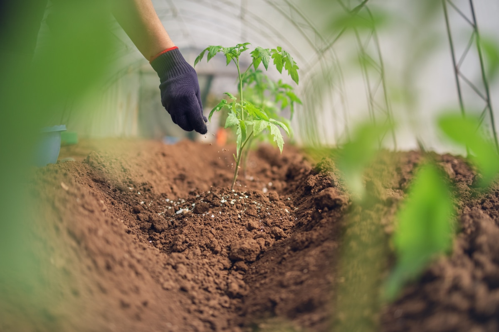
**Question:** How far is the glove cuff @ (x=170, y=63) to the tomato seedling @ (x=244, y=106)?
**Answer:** Close to 196 millimeters.

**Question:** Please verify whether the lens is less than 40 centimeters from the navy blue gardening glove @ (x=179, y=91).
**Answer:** No

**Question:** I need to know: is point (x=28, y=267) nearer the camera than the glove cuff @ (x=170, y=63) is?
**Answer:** Yes

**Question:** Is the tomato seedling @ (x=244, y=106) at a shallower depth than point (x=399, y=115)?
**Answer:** No

